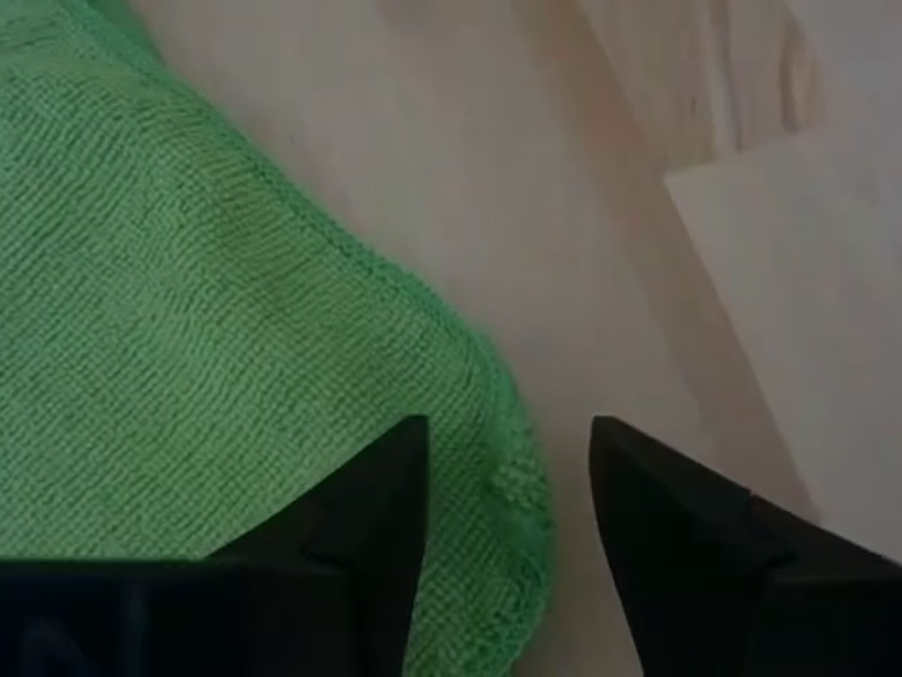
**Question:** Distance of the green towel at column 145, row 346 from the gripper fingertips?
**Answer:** It measures 77mm.

